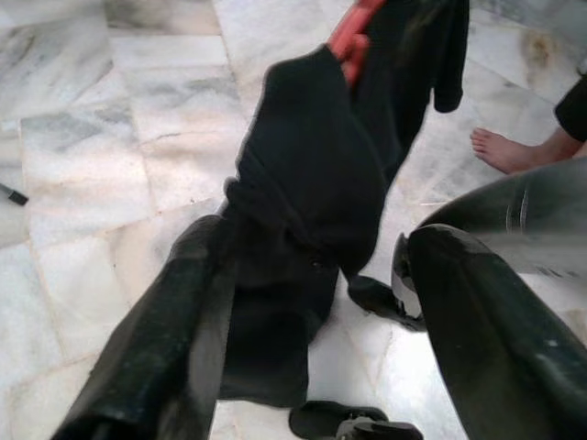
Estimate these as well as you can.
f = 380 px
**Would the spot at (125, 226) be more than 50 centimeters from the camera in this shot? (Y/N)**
Y

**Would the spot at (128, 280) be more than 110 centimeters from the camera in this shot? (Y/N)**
N

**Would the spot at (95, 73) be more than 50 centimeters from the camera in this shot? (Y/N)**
Y

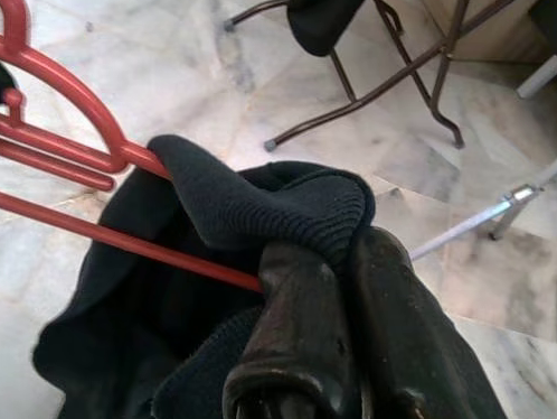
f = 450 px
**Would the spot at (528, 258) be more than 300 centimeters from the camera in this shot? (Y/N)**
N

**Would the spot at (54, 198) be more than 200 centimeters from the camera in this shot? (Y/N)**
N

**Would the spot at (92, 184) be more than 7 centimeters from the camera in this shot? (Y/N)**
Y

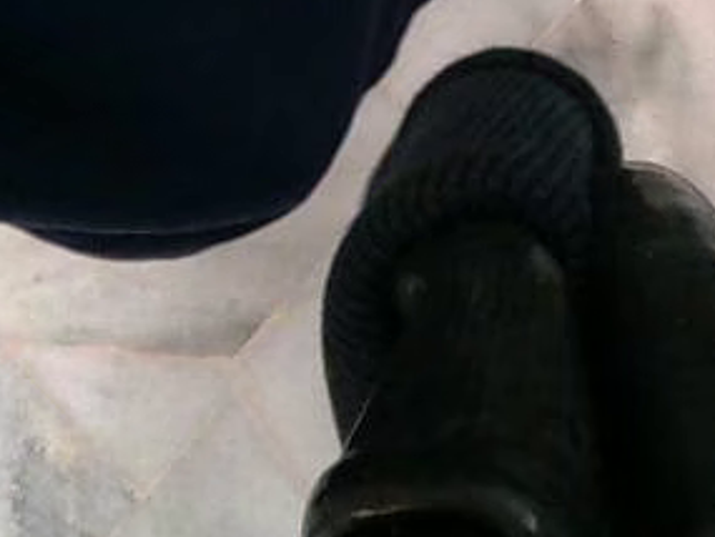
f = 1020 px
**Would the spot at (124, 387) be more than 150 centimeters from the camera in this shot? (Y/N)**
N

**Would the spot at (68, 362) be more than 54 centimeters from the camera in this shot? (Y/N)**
Y

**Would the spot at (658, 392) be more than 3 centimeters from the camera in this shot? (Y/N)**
Y

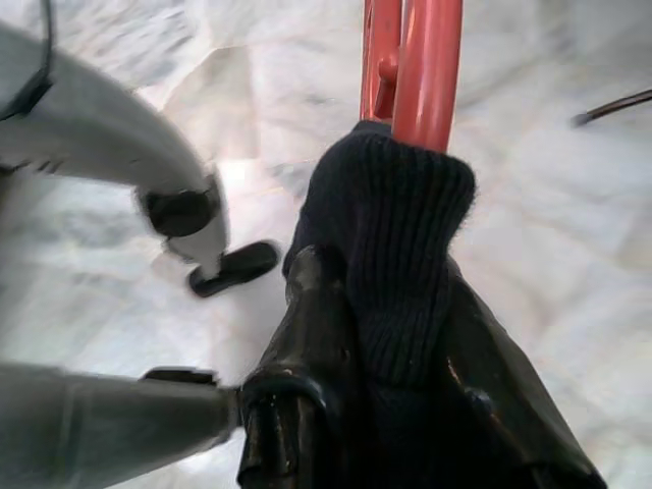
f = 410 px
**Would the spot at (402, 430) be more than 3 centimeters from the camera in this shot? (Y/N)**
Y

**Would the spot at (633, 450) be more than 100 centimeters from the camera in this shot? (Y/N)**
N

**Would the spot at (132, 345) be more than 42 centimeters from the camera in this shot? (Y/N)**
Y

